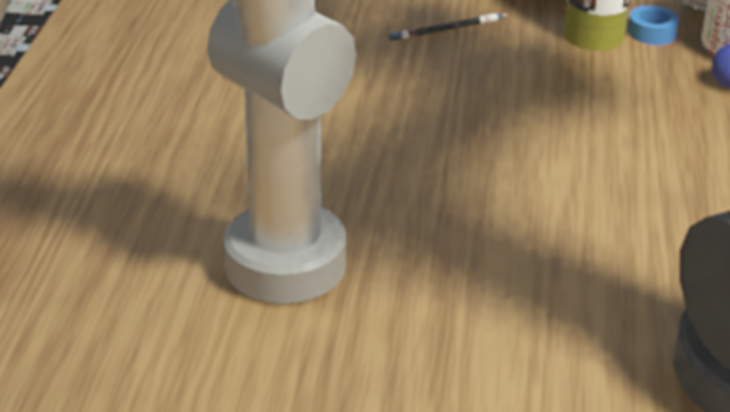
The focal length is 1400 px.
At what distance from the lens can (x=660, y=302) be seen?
1041mm

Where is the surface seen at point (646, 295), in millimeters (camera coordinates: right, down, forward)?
(212, 67, 1048)

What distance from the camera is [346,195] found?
1.148 m

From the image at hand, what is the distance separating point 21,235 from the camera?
1097mm

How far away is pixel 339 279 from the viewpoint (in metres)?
1.049

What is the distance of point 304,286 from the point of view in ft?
3.358

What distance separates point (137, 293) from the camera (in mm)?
1042

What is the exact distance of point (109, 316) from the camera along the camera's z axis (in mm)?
1020

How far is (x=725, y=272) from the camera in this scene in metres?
0.899

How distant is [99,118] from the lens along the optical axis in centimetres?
123.8
